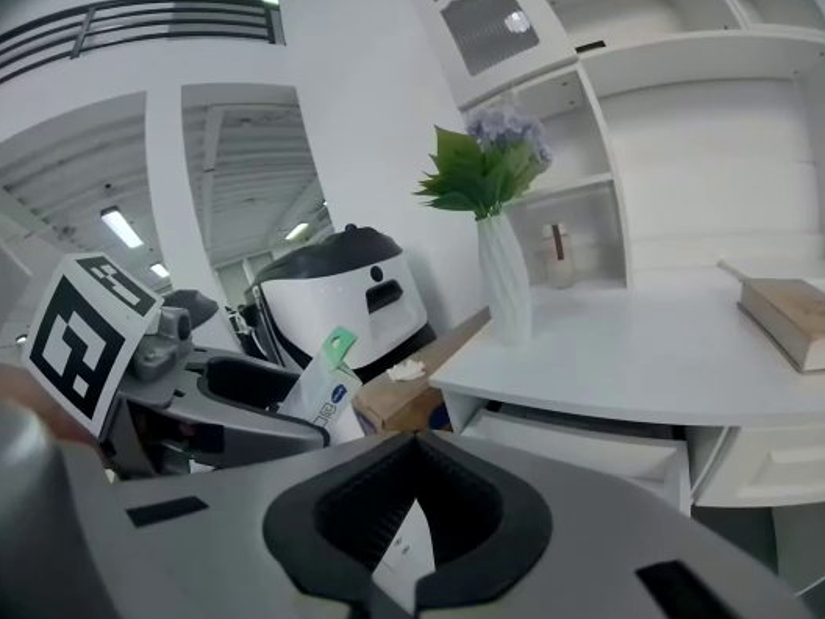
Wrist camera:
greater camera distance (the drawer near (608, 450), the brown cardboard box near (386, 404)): brown cardboard box
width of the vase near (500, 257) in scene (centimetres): 7
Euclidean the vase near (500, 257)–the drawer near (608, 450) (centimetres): 33
